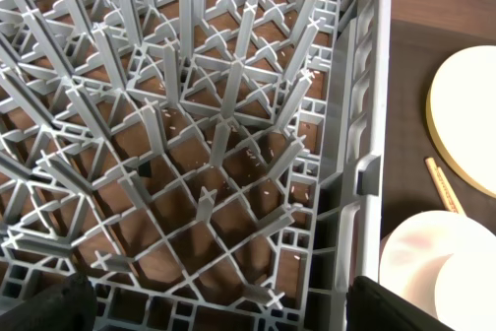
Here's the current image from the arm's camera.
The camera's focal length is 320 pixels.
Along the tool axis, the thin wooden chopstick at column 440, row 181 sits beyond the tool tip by 213 mm.
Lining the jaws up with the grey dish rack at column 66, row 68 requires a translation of 147 mm left and 32 mm up.
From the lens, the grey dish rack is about 303 mm away.
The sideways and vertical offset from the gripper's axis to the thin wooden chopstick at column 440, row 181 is 219 mm right and 71 mm down.
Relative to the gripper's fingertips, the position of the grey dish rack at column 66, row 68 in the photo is higher.
